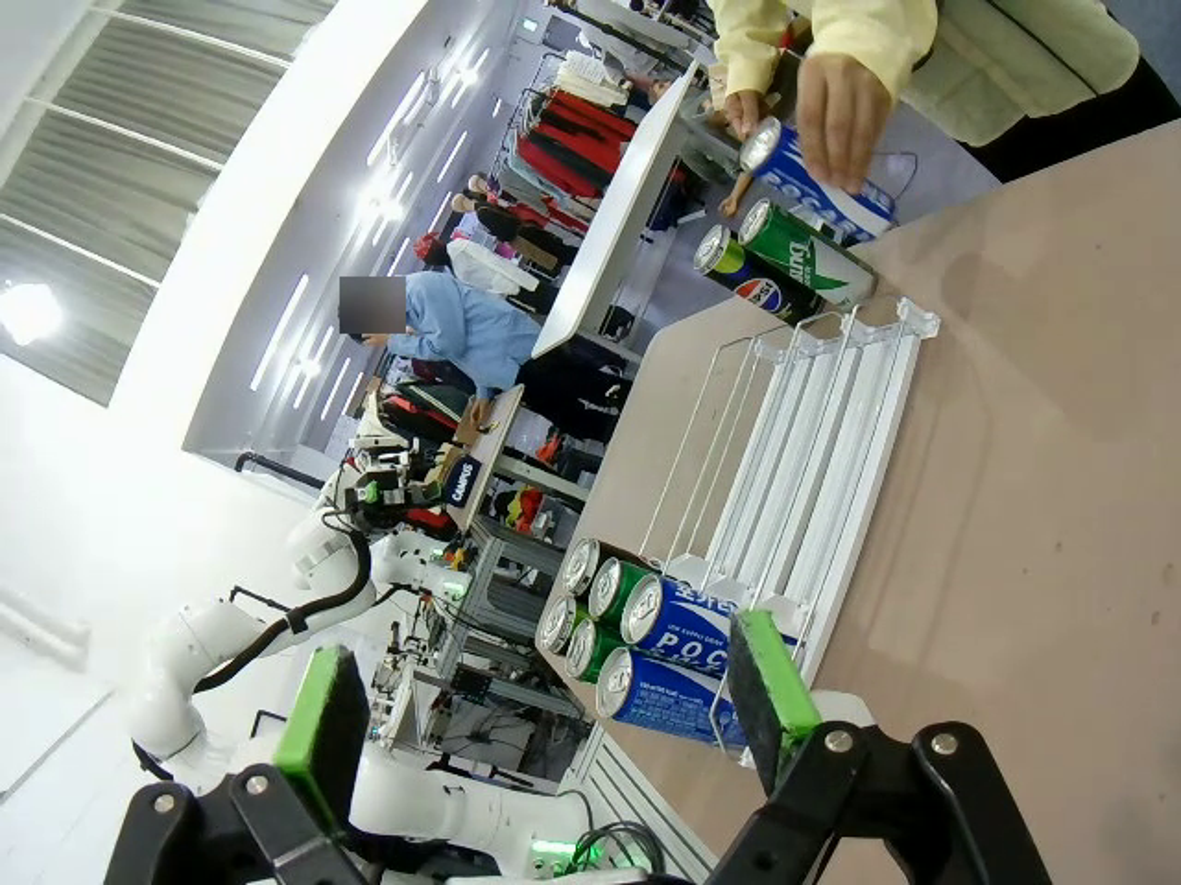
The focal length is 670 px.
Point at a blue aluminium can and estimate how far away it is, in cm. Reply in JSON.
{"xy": [674, 622], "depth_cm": 44.1}
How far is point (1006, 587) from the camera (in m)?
0.345
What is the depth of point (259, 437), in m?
4.885
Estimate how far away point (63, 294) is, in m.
3.204
